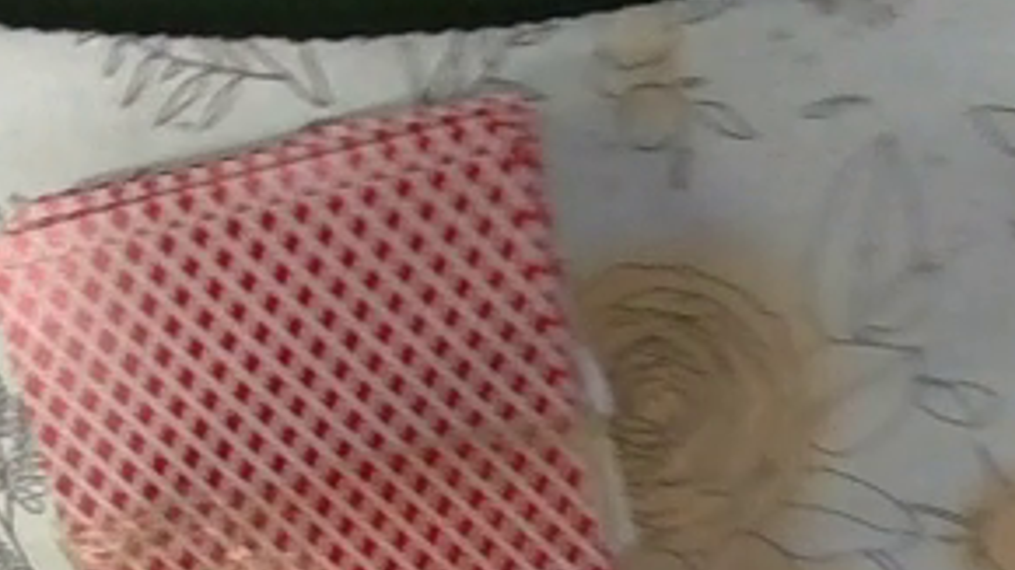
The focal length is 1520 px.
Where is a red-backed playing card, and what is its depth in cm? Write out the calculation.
Pixel: (285, 309)
Endpoints: (78, 565), (589, 461)
Apparent size = √((589 - 78)² + (565 - 461)²) = 521 px
Real size ≈ 6.3 cm
Distance from the camera = focal length × real size / apparent size = 1520 × 6.3 / 521 = 18.4 cm
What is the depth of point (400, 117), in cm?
17.4
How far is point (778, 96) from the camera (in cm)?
18.7
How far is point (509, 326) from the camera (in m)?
0.175
